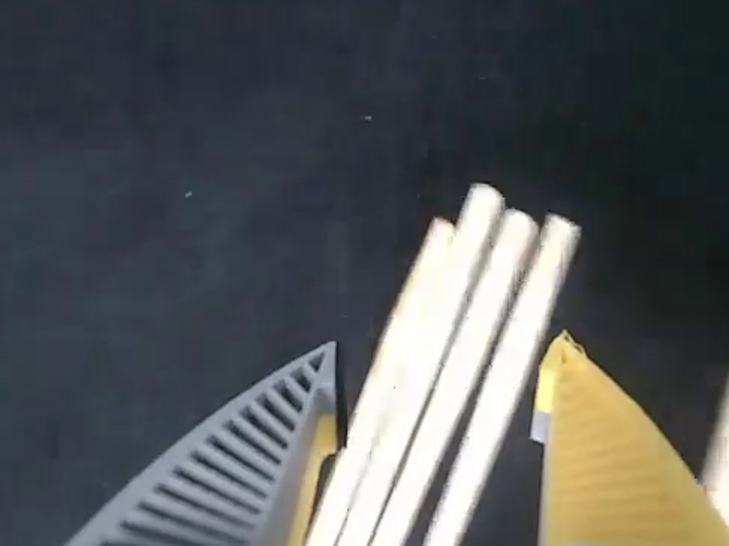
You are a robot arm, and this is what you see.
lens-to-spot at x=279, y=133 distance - 5.0 inches
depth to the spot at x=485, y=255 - 5.1 inches
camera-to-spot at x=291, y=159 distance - 5.0 inches
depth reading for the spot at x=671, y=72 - 4.6 inches
